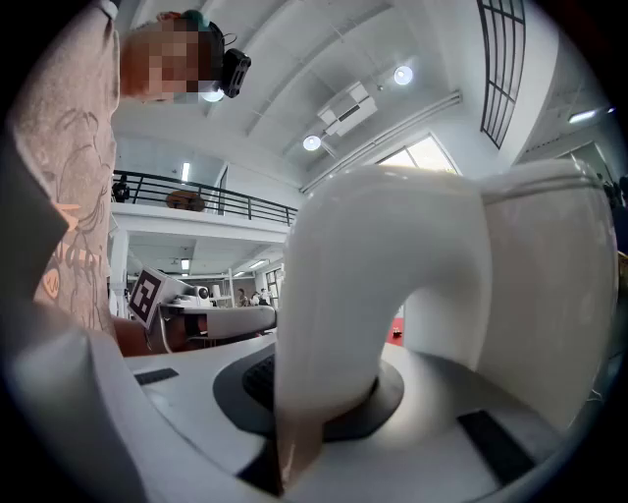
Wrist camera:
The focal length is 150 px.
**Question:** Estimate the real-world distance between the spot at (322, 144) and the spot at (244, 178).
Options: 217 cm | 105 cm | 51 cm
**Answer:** 217 cm

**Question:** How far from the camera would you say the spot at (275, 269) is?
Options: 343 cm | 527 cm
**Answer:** 527 cm

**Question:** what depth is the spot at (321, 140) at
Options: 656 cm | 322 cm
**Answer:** 322 cm

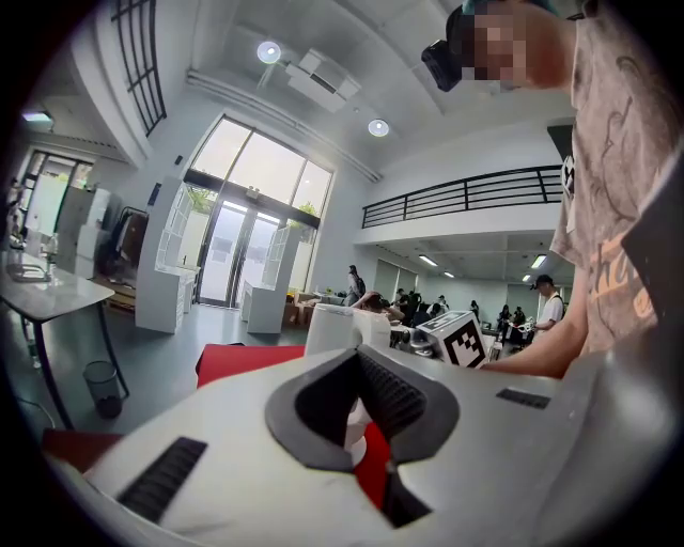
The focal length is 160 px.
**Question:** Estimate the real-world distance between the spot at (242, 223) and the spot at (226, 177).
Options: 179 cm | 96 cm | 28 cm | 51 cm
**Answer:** 96 cm

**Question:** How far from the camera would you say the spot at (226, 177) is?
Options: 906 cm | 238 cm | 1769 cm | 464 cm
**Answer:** 238 cm

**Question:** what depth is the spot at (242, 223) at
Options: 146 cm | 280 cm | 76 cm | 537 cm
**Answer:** 280 cm

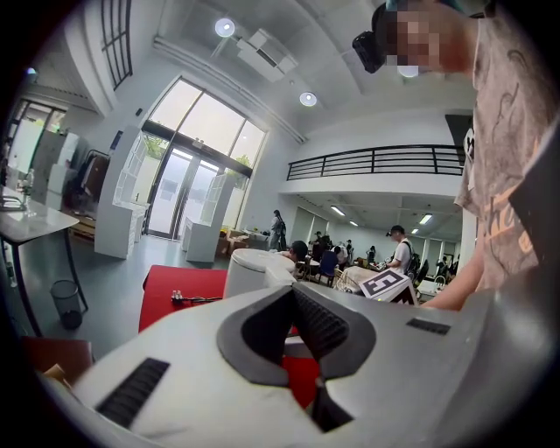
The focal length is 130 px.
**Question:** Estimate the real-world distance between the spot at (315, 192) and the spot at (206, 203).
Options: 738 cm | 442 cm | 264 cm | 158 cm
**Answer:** 264 cm

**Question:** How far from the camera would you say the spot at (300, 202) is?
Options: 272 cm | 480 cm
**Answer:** 480 cm

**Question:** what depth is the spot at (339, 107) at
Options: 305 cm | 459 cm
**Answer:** 305 cm

